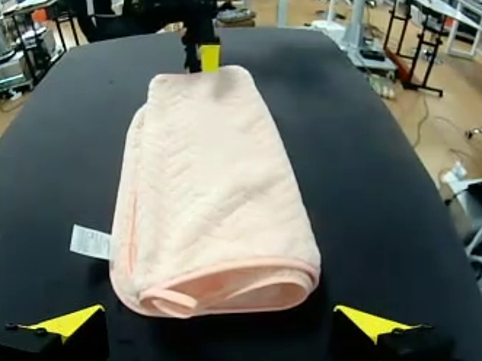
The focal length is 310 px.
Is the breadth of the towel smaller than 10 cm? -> No
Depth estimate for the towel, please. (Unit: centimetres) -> 28.1 cm
